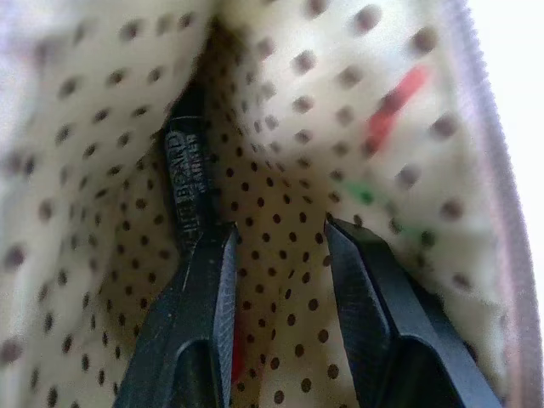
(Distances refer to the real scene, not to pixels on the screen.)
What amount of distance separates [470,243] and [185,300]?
0.053m

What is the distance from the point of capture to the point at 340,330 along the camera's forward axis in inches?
3.66

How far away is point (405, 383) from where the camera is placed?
0.202 ft

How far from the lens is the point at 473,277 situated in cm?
6.0

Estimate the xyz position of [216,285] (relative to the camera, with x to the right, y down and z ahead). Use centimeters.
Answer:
(-1.0, 1.6, 6.7)

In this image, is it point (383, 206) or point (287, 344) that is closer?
point (383, 206)

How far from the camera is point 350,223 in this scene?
0.089 meters

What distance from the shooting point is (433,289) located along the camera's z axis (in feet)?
0.225

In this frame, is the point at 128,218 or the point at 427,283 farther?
the point at 128,218

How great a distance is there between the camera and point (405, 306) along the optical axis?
63 mm

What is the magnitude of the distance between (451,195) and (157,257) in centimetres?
9.6

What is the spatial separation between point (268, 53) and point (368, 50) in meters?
0.021

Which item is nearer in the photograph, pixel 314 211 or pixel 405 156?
pixel 405 156

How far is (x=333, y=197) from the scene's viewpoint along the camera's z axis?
9.3 cm

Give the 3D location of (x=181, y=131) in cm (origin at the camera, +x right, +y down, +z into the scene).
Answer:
(-3.0, -2.5, 11.6)

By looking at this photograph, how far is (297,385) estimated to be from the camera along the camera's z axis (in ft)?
0.326

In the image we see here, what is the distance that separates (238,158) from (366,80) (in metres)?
0.060

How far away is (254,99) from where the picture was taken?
83 mm

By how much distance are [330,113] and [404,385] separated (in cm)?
5.7

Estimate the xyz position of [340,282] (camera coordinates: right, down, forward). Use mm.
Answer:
(19, 20, 85)
